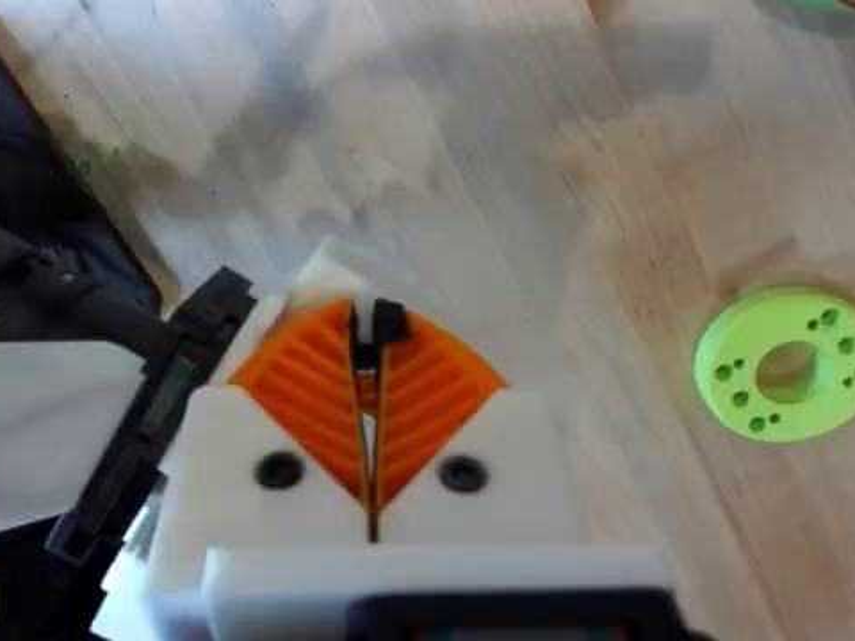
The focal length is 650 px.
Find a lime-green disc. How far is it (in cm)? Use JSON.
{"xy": [789, 348], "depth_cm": 36.2}
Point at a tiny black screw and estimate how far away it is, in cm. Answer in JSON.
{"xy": [280, 470], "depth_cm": 12.6}
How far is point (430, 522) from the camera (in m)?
0.114
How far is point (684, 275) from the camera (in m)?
0.364
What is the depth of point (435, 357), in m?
0.164
